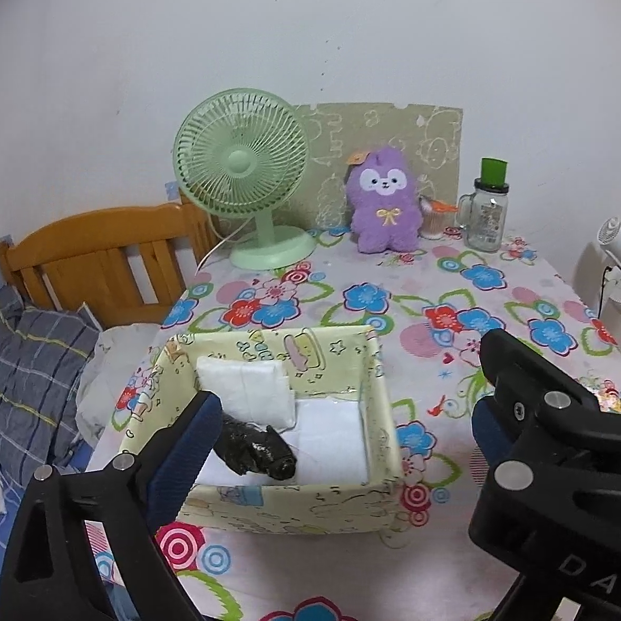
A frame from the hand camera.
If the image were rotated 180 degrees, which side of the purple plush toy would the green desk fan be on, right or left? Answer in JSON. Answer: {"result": "right"}
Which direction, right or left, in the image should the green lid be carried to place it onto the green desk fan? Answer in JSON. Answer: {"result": "left"}
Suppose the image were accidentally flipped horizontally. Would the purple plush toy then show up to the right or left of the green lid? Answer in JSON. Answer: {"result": "right"}
